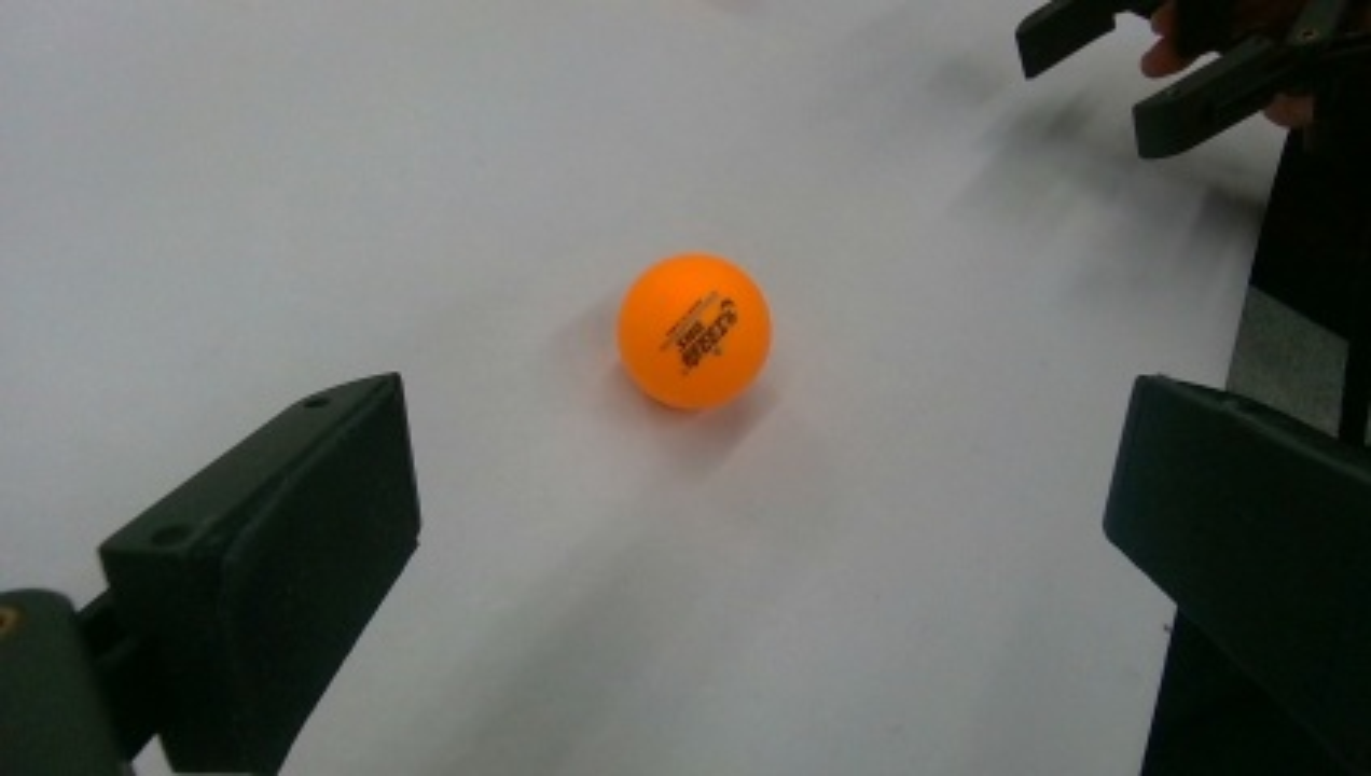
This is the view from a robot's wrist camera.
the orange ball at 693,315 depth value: 16.6 centimeters
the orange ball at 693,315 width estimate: 3.7 centimeters
